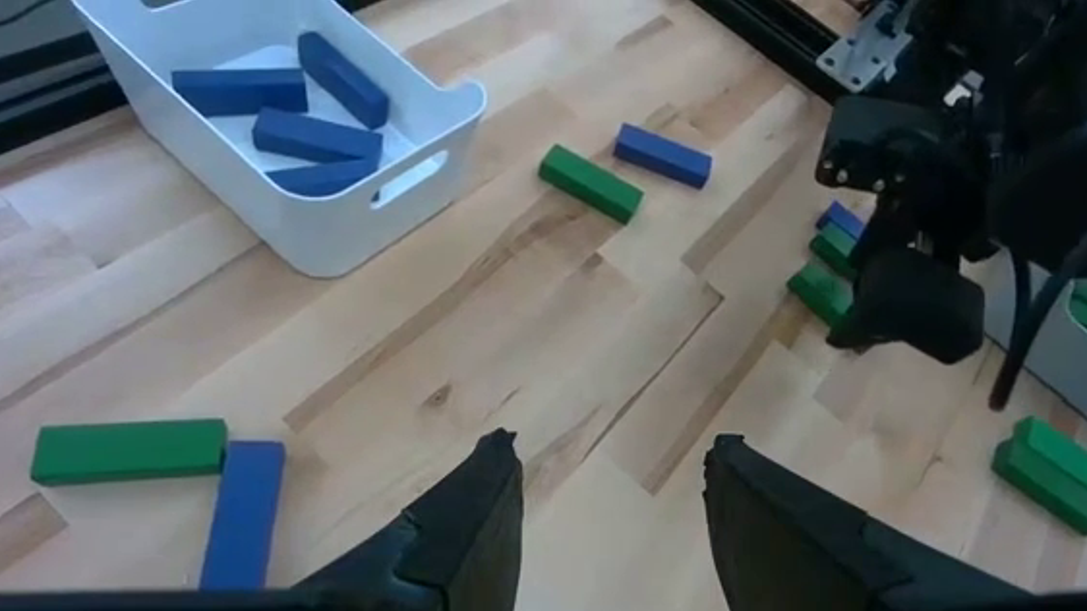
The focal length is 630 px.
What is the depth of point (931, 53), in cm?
52.8
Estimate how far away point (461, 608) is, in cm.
6.3
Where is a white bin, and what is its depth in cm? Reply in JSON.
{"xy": [202, 33], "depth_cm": 39.1}
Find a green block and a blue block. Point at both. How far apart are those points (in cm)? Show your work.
Green block: at (147, 449), depth: about 28.8 cm
Blue block: at (246, 511), depth: about 28.6 cm
Difference across the image: about 5.5 cm
Depth difference = 28.8 - 28.6 = 0.2 cm
Total distance = sqrt(difference across the image^2 + depth difference^2) = sqrt(5.5^2 + 0.2^2) = 5.5 cm
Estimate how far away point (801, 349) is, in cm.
43.7
